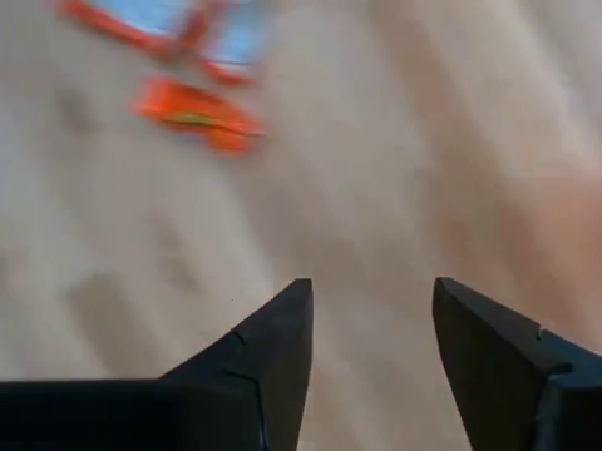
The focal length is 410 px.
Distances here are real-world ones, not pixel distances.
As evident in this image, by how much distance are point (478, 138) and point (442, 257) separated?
7.9 cm

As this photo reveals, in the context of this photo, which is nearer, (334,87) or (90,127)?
(334,87)

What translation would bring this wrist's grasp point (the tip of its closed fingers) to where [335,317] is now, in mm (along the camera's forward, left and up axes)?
(155, -1, -41)

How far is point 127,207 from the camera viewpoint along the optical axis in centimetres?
28.2

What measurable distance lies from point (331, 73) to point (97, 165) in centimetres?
16.7

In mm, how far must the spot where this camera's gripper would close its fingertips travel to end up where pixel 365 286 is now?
155

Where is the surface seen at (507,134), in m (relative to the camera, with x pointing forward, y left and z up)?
(0.245, -0.131, 0.058)

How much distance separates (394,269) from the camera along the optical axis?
0.257m

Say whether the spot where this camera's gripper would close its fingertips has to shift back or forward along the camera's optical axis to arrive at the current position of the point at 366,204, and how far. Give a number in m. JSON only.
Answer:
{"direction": "forward", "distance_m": 0.151}

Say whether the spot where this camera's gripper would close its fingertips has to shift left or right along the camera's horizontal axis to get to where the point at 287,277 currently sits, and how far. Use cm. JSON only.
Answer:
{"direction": "left", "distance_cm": 2.9}

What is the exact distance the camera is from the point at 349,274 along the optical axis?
26.1 cm

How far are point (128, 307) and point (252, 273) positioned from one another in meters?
0.087

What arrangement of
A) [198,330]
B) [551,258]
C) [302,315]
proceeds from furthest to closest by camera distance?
1. [198,330]
2. [551,258]
3. [302,315]

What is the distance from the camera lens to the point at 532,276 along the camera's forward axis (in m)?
0.244

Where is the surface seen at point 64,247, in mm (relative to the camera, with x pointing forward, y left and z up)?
(288, 157, -15)

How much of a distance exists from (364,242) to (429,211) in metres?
0.046

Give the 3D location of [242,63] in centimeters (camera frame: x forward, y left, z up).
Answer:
(26.5, 3.7, 10.4)

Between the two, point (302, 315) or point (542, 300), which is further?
point (542, 300)

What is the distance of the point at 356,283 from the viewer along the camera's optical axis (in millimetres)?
260

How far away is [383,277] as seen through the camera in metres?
0.258

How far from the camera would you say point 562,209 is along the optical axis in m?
0.241

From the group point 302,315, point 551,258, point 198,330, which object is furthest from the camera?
point 198,330

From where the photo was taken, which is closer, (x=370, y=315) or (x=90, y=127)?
(x=370, y=315)

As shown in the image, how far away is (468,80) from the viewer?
0.814ft

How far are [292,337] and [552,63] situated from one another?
10.24 inches

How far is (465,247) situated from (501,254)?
23mm

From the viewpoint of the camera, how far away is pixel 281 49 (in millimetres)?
265
